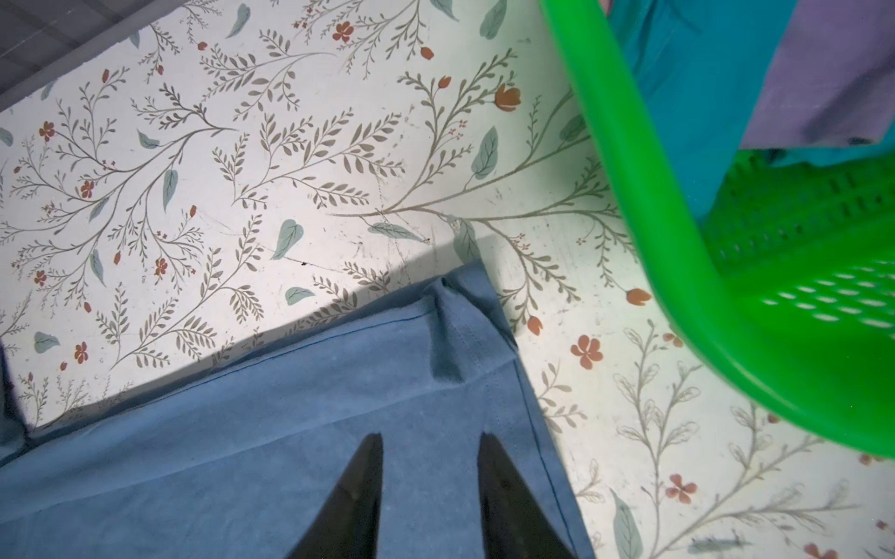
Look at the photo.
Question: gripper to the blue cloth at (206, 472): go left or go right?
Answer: left

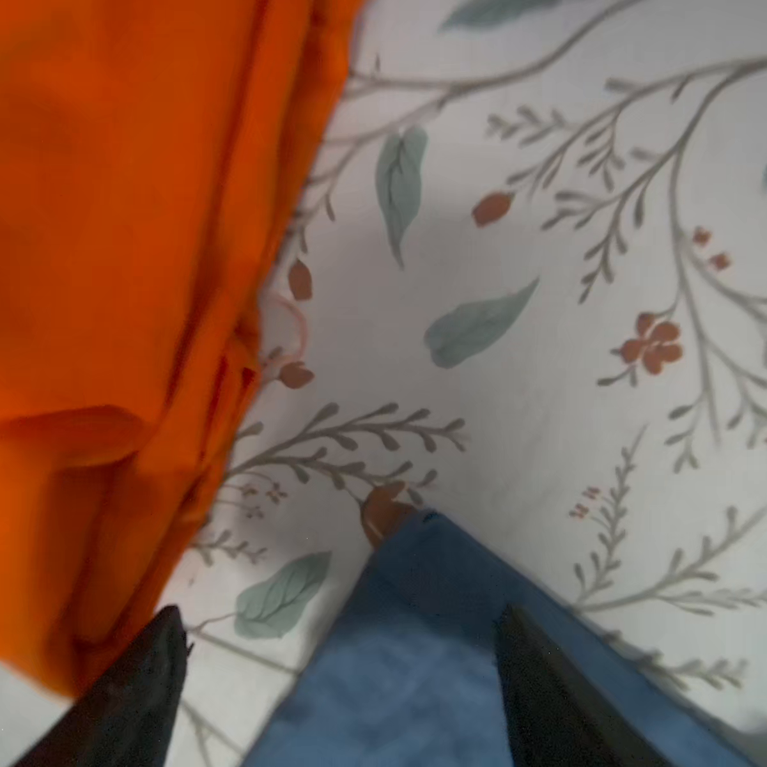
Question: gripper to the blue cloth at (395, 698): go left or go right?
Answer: right

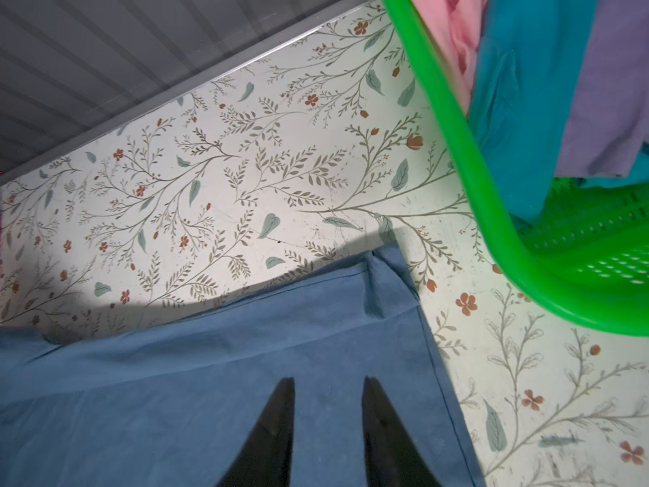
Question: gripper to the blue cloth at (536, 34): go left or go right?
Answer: right

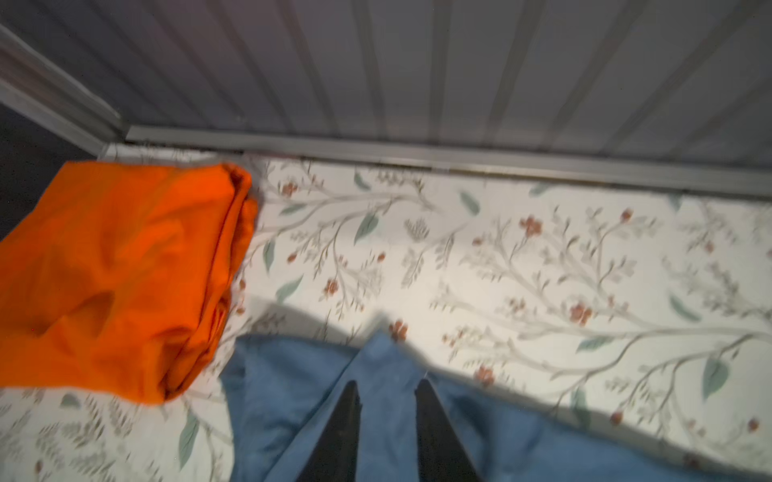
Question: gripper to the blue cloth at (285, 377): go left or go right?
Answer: left

